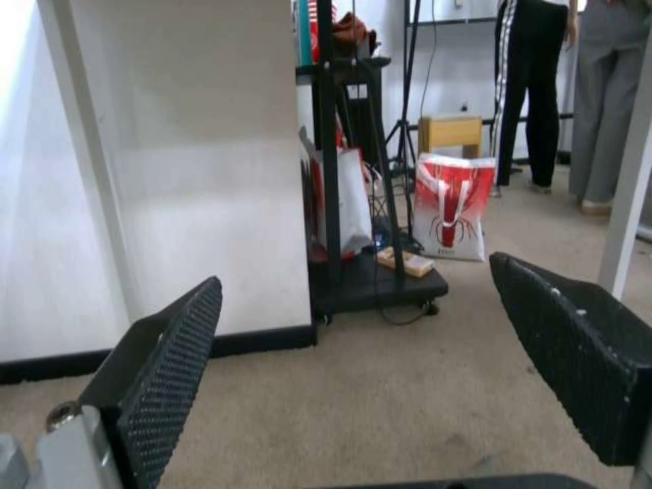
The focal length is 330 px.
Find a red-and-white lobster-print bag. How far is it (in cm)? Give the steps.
Pixel: (454, 185)
Endpoints: (415, 204), (485, 209)
Size in the image = √((485 - 415)² + (209 - 204)²) = 70 px
Actual size ≈ 26.5 cm
Distance from the camera = focal length × actual size / size in the image = 330 × 26.5 / 70 = 124.9 cm
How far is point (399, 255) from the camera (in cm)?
105.0
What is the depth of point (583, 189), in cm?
191.2
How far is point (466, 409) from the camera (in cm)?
71.8
